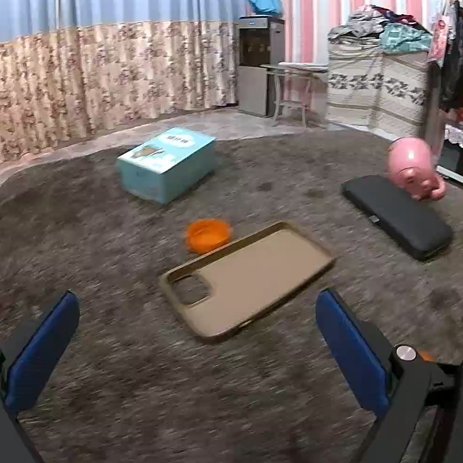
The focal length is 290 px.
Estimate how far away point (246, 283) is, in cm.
22.7
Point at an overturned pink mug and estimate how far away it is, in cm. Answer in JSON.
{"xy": [412, 165], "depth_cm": 30.1}
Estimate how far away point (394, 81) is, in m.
1.475
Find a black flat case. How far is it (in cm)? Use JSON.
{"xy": [398, 216], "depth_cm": 26.8}
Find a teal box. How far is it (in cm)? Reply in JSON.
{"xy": [165, 164], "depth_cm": 31.6}
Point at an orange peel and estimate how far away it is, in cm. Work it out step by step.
Position in the image: (208, 235)
Endpoints: (185, 243), (230, 225)
Size in pixels = √((230 − 185)² + (243 − 225)²) = 48 px
Real size ≈ 4.6 cm
Distance = focal length × real size ÷ size in pixels = 290 × 4.6 ÷ 48 = 27.8 cm
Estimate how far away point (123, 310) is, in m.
0.207
